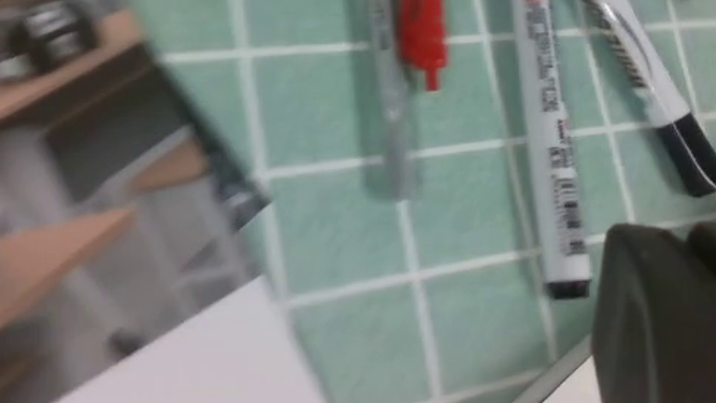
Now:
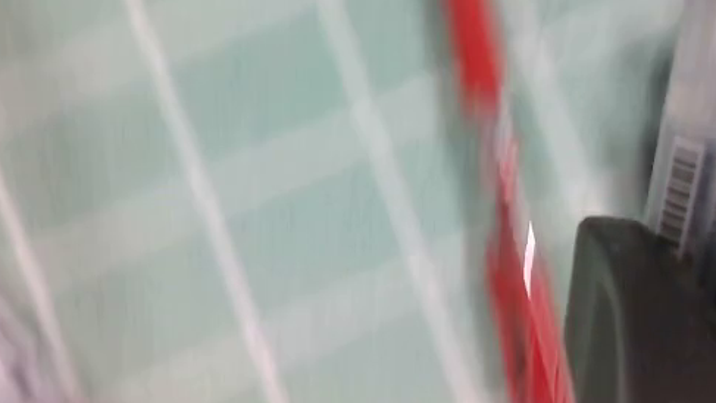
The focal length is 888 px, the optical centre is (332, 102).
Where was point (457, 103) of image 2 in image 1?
out of view
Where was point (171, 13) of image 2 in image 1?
out of view
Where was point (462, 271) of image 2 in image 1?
out of view
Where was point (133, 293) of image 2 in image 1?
out of view
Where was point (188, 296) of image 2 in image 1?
out of view
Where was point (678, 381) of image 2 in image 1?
on the gripper
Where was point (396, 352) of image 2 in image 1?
out of view
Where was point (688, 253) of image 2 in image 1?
on the gripper
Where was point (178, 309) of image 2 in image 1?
out of view
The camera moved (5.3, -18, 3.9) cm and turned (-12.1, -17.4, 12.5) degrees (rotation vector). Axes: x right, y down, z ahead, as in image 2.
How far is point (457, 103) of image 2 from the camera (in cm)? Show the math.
Same point in image 1: out of view, so can't triangulate
Depth by eye ≈ 24.6 cm
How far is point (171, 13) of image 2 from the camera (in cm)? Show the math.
Same point in image 1: out of view, so can't triangulate
Depth by eye ≈ 24.1 cm
